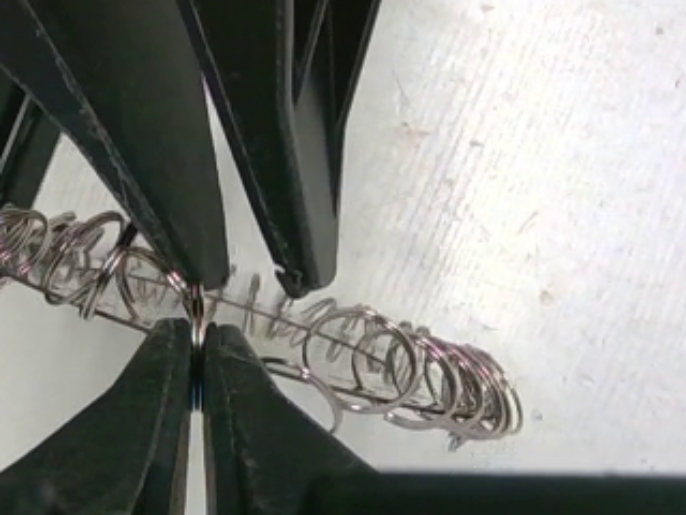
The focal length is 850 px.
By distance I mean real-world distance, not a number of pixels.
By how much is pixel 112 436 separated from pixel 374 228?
0.773 ft

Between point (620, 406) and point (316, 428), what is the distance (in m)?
0.252

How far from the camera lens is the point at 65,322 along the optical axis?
0.317 metres

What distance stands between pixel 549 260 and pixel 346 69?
19.3 centimetres

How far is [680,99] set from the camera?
32.5 centimetres

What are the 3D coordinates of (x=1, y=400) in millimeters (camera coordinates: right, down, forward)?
(-134, 56, 316)

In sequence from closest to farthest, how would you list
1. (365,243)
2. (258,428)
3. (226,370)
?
(258,428)
(226,370)
(365,243)

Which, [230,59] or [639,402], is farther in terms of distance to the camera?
[639,402]

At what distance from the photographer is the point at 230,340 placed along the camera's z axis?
133mm

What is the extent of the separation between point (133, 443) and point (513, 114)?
0.850 feet

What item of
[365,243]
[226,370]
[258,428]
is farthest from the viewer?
[365,243]

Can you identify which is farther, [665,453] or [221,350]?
[665,453]

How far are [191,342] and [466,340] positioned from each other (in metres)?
0.199

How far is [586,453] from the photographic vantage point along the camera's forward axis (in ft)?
1.063

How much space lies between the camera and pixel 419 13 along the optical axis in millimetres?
322

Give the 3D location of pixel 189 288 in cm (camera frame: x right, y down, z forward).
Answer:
(-2.7, 0.6, 14.8)

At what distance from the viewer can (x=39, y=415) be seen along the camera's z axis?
31.7cm

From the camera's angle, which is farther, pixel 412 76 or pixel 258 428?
pixel 412 76

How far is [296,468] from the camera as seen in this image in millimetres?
84

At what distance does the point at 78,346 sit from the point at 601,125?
0.212 m

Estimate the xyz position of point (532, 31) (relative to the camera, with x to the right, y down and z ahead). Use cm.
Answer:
(6.9, -8.4, 32.3)

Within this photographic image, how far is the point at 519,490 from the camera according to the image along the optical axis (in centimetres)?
3.5

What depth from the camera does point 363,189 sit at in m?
0.321
